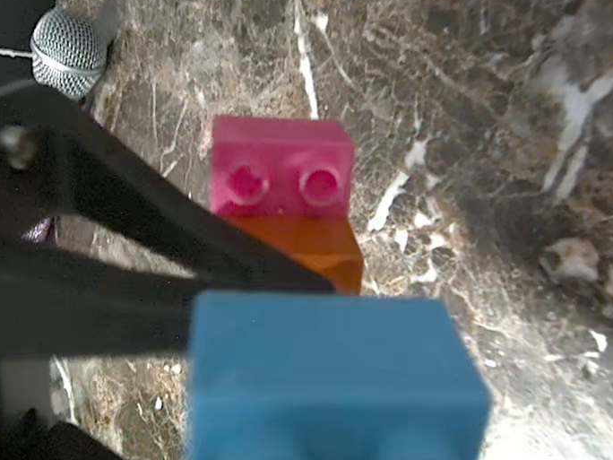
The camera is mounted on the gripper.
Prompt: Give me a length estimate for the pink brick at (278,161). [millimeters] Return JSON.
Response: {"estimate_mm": 32}

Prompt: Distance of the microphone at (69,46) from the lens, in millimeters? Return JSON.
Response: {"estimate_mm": 403}

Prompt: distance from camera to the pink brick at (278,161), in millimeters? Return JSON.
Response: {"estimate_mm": 134}

